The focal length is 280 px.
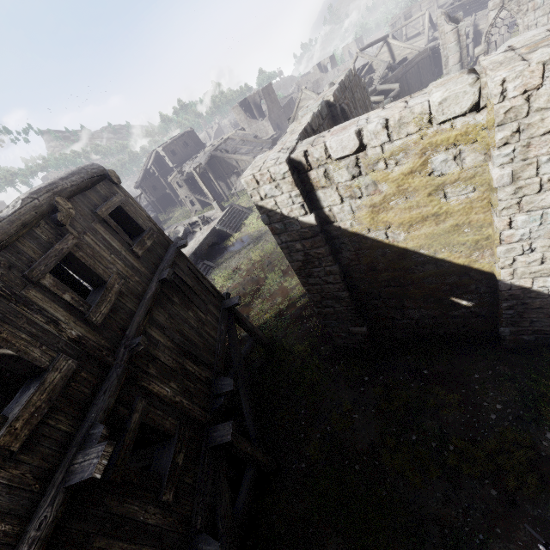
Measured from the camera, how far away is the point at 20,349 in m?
3.95

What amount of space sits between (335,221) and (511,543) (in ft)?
22.7

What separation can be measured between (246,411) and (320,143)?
7.72 meters

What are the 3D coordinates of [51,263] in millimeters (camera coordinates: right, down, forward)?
(-3956, -205, 4859)

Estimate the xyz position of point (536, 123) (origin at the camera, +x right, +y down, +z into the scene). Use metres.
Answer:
(3.80, -2.20, 3.99)

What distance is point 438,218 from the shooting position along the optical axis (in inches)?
226

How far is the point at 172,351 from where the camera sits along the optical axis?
21.5 ft

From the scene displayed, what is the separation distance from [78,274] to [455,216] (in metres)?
7.79

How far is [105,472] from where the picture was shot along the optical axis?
4234 mm

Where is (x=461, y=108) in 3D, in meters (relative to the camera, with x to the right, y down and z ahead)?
(2.99, -2.66, 4.39)

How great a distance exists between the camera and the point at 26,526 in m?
3.23

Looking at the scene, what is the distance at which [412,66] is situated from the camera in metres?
29.5

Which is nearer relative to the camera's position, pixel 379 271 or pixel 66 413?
pixel 66 413

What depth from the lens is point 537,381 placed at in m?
6.35

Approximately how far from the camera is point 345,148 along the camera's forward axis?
540 centimetres

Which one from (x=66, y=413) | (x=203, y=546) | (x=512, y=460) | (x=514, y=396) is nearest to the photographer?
(x=66, y=413)

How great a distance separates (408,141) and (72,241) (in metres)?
6.64

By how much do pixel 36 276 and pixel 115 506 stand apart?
12.5 feet

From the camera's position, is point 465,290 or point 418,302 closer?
point 465,290

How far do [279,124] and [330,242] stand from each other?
5041 centimetres

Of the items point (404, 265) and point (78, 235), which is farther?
point (404, 265)

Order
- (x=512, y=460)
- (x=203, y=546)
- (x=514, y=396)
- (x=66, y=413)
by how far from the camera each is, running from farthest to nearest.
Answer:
(x=514, y=396) → (x=512, y=460) → (x=203, y=546) → (x=66, y=413)

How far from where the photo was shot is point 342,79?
11055 mm
